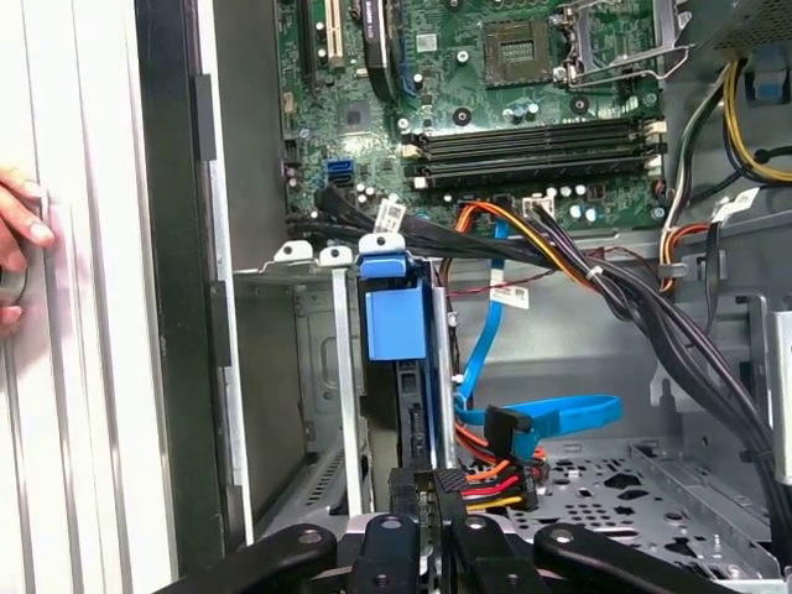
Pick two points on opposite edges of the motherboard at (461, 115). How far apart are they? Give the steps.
Real size ≈ 24.5 cm
Edge pixels: (284, 115), (661, 115)
Size in pixels = 661 - 284 = 377 px
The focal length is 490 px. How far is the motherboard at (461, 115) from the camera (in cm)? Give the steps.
Distance from the camera = focal length * real size / size in pixels = 490 * 24.5 / 377 = 31.8 cm
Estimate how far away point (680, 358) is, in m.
0.213
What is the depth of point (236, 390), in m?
0.182
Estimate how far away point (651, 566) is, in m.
0.096
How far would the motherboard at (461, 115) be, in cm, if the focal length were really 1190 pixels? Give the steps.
Distance from the camera = focal length * real size / size in pixels = 1190 * 24.5 / 377 = 77.3 cm
